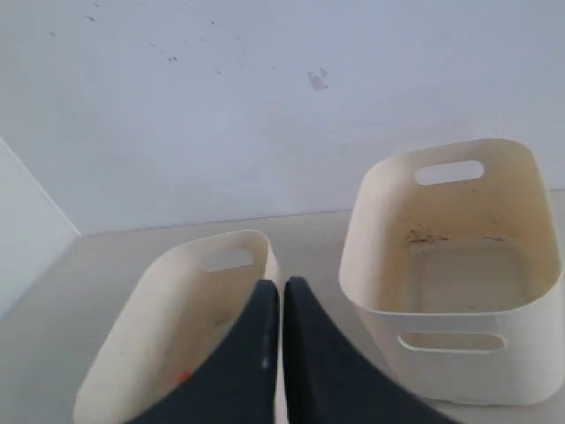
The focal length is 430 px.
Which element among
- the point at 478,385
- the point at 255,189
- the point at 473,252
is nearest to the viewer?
the point at 478,385

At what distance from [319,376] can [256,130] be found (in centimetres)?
65.2

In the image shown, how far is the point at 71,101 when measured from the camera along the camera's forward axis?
801 millimetres

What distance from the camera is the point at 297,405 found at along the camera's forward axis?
0.084 m

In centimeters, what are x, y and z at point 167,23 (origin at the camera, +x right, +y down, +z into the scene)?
(-16.6, -25.3, 64.0)

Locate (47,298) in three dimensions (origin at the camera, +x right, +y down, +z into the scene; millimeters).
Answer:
(-483, 209, 909)

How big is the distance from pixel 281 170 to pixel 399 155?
0.259 meters

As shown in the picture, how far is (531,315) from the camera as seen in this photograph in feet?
1.069

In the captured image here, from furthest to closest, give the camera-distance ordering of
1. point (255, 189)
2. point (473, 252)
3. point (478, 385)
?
point (255, 189)
point (473, 252)
point (478, 385)

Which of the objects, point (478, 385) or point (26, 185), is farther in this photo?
point (26, 185)

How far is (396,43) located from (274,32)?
0.163 m

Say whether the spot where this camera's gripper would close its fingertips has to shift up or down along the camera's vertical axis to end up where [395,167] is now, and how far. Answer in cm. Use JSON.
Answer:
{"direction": "up", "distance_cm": 6.8}

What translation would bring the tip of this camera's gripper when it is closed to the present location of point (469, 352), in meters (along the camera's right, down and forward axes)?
(0.157, 0.097, 0.246)

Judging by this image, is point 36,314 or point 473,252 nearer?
point 473,252

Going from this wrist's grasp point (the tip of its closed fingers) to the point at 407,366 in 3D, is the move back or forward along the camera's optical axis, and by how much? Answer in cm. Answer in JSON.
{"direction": "forward", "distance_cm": 27.6}

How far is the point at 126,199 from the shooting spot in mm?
933

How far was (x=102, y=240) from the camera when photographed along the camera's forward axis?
1.028 m

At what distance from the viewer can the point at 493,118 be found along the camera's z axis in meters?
0.574

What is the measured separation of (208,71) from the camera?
2.188 ft

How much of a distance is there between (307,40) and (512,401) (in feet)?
1.552

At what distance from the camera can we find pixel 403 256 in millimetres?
597

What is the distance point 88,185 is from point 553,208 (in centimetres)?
85.6

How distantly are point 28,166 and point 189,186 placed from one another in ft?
1.314

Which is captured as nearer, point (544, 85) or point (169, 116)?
point (544, 85)

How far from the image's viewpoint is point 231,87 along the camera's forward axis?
26.52 inches

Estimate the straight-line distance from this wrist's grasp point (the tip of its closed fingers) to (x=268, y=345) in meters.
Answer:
0.037

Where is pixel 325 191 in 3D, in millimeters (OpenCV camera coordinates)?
(76, -10, 742)
